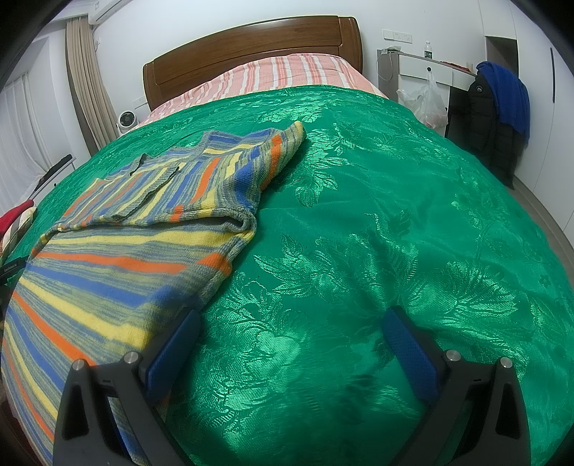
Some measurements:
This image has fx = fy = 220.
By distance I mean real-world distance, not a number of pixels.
spatial distance pixel (x=420, y=244) to pixel (x=202, y=335): 0.12m
distance from camera to pixel (x=229, y=320): 0.10m
pixel (x=202, y=335) camera distance: 0.09m
